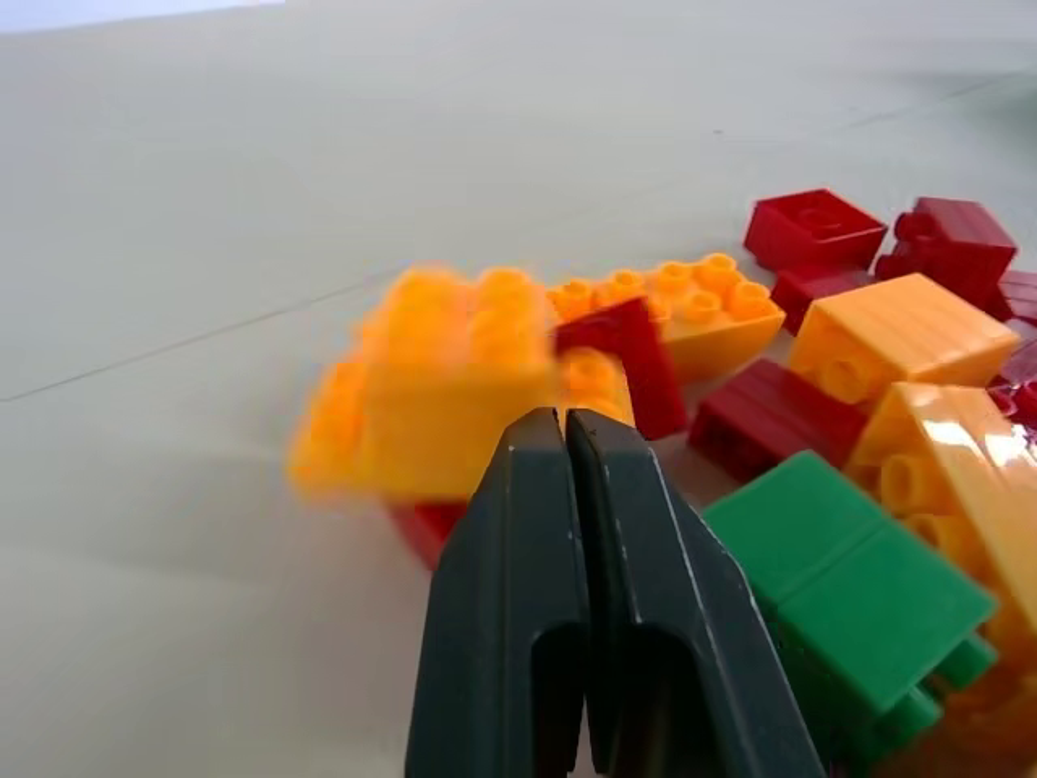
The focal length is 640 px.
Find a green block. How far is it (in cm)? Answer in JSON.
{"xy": [872, 616], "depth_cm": 9.4}
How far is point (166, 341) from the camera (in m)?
0.186
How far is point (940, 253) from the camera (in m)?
0.188
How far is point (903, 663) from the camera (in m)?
0.089
